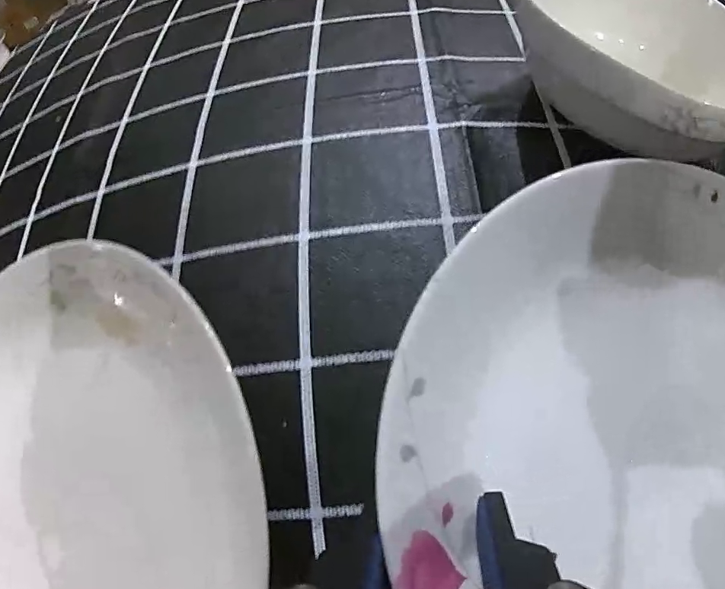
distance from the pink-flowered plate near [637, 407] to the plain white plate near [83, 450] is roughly 184 mm
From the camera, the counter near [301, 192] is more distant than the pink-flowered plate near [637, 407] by 53 mm.
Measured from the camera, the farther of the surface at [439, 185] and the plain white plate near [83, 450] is the surface at [439, 185].
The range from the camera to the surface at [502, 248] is 122 mm.
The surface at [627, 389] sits 123 mm from the camera.
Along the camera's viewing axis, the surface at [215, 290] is 162 mm out.
